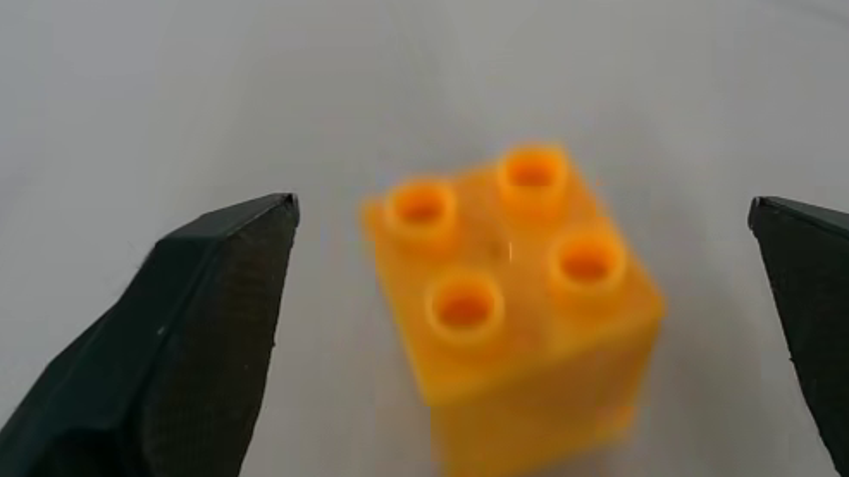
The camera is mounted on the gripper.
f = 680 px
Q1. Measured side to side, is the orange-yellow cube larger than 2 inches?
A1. No

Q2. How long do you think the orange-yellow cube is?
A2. Approx. 2.0 inches

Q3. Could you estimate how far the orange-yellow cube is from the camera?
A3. Approx. 3.7 inches

